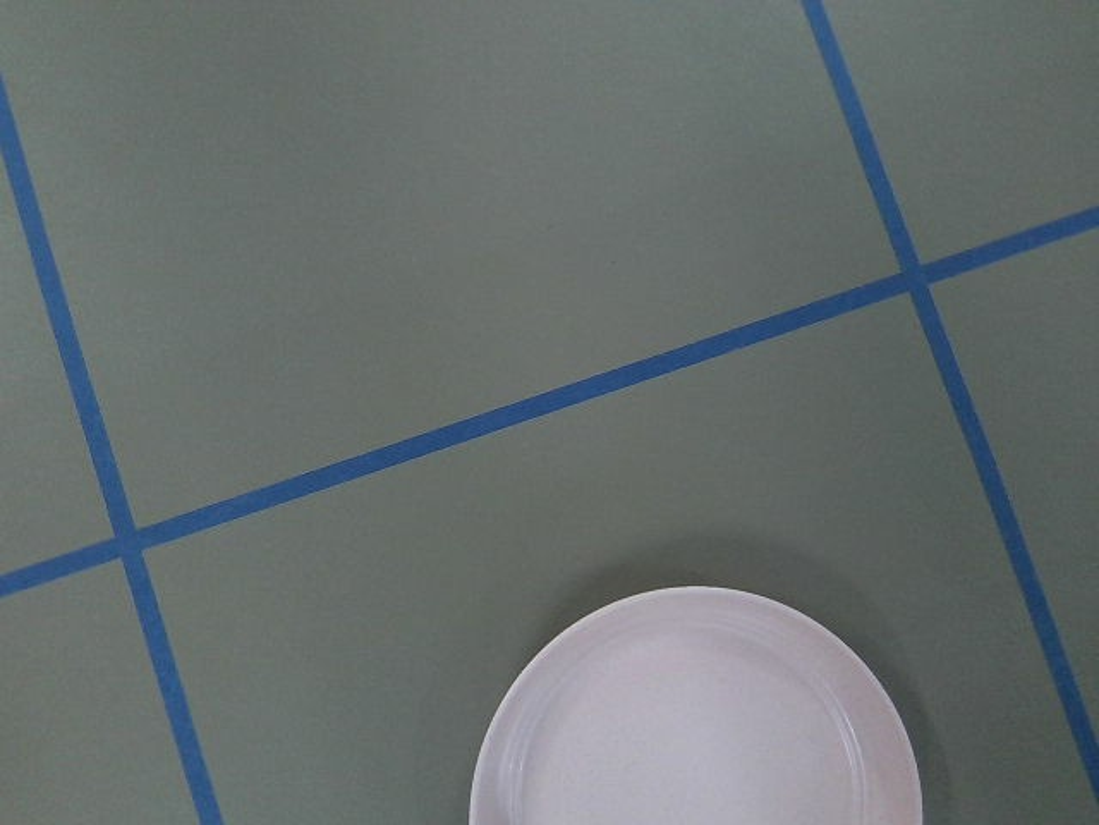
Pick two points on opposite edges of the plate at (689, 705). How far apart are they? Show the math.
Physical span ≈ 17.7 cm
Edges: (500, 706), (892, 706)
Span in the image = 892 − 500 = 392 px
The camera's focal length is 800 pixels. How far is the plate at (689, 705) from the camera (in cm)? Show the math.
Depth = focal length × physical span / span in the image = 800 × 17.7 / 392 = 36.1 cm
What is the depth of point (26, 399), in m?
0.39
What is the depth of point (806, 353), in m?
0.40
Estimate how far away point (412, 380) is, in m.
0.39
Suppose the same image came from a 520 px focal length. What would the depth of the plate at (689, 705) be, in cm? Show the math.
Depth = focal length × physical span / span in the image = 520 × 17.7 / 392 = 23.5 cm
